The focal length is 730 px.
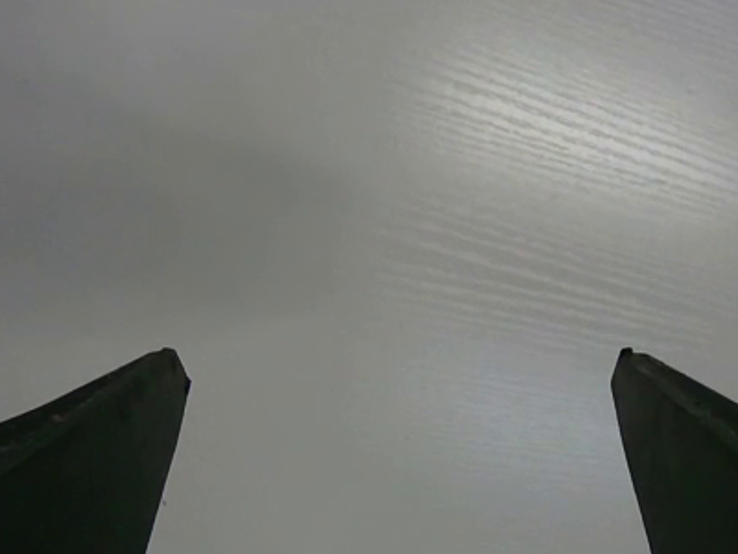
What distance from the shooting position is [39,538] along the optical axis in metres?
0.098

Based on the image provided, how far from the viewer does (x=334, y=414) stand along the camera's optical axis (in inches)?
12.11

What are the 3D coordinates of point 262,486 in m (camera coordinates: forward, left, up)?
(0.314, 0.045, -0.090)

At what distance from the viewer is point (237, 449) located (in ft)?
1.008

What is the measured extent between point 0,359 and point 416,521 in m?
0.185

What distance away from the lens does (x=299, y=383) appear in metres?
0.301

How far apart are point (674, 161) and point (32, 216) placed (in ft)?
0.822

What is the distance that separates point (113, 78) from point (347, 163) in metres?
0.087

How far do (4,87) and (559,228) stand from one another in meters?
0.212

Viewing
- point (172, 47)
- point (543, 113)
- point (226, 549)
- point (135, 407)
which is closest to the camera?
point (135, 407)

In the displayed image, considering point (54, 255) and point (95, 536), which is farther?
point (54, 255)

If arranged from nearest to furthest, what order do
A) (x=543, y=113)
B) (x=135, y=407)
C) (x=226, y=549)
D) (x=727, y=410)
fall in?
(x=727, y=410) → (x=135, y=407) → (x=543, y=113) → (x=226, y=549)

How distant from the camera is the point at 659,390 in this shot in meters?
0.117

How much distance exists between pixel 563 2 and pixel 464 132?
0.061 metres

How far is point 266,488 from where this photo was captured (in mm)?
314

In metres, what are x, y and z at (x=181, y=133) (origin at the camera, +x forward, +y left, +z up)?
(0.267, 0.067, 0.052)

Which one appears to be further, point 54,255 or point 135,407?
point 54,255

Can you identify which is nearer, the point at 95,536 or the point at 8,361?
the point at 95,536

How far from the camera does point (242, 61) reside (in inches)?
10.31

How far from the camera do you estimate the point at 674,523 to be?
11.0 cm

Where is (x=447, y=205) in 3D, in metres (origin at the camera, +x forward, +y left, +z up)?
(0.286, -0.031, 0.028)

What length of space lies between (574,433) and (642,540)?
0.077 m

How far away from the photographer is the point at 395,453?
1.039ft
